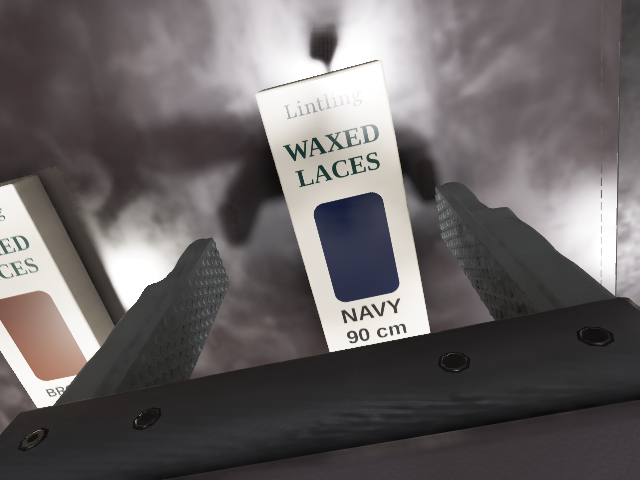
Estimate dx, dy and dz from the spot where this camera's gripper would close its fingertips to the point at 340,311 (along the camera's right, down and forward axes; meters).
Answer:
(0.007, 0.035, 0.019)

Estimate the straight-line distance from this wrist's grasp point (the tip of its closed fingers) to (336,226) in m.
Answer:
0.007

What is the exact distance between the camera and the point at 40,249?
0.636 feet

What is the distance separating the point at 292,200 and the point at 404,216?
4.8cm

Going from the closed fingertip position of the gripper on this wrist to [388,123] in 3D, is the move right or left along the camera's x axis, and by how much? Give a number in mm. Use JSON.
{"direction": "right", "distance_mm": 24}

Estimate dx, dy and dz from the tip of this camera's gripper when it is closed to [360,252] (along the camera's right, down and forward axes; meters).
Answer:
(0.015, 0.007, 0.007)

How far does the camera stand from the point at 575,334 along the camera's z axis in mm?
65

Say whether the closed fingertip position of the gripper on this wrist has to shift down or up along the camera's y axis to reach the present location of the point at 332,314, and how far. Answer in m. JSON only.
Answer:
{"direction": "down", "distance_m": 0.036}

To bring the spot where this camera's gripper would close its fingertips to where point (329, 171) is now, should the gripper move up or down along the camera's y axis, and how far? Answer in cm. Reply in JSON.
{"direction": "up", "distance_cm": 2.7}

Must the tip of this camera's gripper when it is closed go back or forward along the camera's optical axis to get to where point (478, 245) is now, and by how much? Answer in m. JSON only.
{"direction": "back", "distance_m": 0.061}

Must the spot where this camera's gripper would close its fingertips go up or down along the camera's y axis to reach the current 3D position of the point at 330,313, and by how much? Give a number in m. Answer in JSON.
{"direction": "down", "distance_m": 0.036}

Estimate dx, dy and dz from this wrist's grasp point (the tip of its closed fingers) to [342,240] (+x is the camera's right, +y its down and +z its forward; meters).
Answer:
(0.007, 0.001, 0.005)

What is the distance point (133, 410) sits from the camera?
74 mm

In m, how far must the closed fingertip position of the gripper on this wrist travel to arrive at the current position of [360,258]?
0.02

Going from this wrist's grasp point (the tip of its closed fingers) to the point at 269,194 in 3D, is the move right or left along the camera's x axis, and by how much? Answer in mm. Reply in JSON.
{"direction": "left", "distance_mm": 27}

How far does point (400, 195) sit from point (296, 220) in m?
0.04

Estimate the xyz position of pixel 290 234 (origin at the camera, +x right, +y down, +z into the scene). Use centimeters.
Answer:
(-1.4, -0.3, 20.9)

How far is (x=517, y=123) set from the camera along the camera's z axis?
0.19 metres

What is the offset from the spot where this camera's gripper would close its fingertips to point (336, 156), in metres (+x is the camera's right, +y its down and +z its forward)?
(0.004, -0.033, -0.010)

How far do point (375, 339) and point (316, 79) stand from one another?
0.12 m
